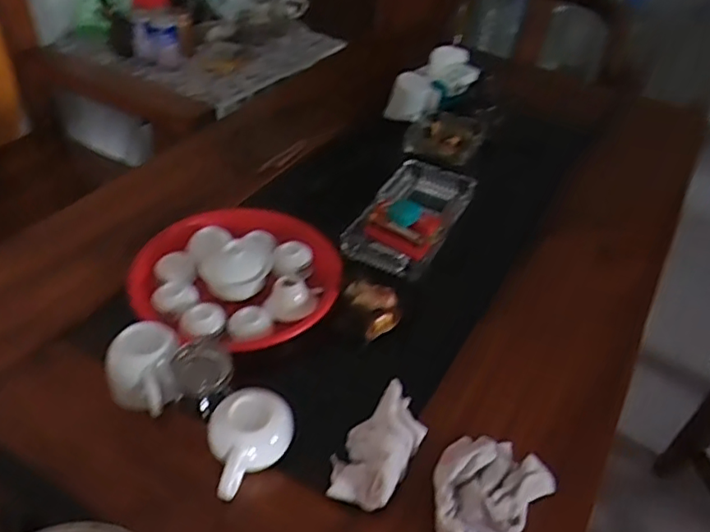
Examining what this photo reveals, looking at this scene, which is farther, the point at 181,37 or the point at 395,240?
the point at 181,37

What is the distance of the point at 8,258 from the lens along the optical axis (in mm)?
707

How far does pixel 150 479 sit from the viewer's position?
0.56 meters

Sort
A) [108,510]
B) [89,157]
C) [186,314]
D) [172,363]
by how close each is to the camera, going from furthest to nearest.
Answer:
1. [89,157]
2. [186,314]
3. [172,363]
4. [108,510]

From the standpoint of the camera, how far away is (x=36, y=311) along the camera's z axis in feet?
2.28

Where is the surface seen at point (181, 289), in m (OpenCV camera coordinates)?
(-0.203, 0.027, 0.706)

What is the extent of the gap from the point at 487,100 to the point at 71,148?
1.04 meters

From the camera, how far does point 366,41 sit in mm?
1209

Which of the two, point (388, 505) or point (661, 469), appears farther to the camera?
point (661, 469)

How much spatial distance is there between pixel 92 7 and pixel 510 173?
1.20 m

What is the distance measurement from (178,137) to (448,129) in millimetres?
546

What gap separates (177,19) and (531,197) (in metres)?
1.02

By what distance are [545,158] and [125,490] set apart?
0.97m

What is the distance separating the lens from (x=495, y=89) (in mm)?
1066

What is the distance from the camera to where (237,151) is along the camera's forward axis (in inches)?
37.28

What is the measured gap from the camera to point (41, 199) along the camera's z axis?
59.63 inches

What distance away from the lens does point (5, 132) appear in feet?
4.95

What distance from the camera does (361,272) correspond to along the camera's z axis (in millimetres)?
819

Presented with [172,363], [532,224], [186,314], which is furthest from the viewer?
[532,224]

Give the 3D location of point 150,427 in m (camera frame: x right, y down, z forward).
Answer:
(-0.202, 0.160, 0.597)

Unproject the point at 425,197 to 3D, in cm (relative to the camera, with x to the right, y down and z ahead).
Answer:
(11.2, -11.0, 96.7)

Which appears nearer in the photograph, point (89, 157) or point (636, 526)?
point (636, 526)

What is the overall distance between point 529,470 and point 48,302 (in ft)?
1.84
